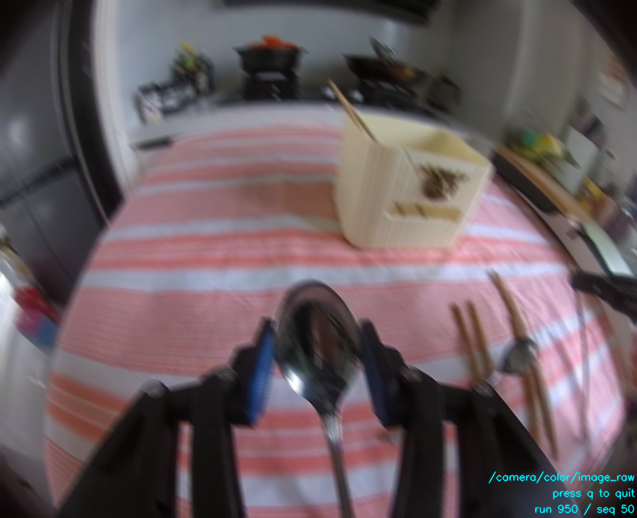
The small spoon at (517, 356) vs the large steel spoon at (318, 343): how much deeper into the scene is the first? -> Roughly 7 centimeters farther from the camera.
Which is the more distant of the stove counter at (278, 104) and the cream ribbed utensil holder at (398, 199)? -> The farther one is the stove counter.
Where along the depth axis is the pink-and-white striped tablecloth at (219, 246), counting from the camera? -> It's about 26 centimeters away.
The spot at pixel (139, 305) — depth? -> The depth is 20 centimeters.
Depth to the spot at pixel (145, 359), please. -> About 16 centimeters.
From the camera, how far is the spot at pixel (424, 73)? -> That's 62 centimeters.
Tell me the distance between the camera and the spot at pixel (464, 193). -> I'd estimate 22 centimeters.
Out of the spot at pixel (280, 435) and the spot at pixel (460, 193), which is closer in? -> The spot at pixel (280, 435).
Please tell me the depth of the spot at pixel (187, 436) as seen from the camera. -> 13 centimeters.
